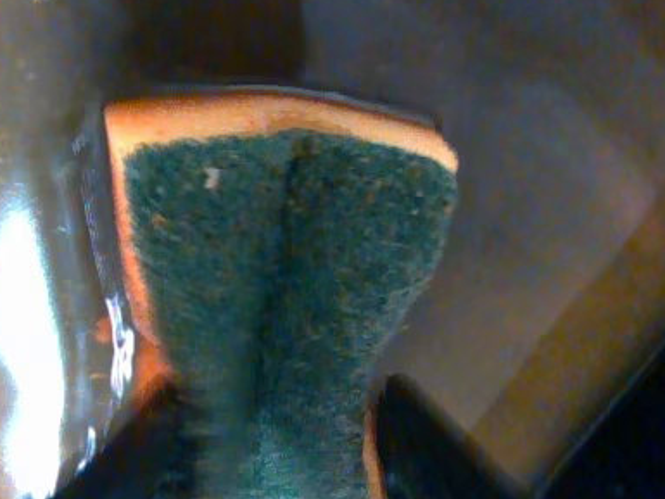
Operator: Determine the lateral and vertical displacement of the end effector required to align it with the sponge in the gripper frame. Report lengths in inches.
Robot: right by 0.3 inches, up by 1.1 inches
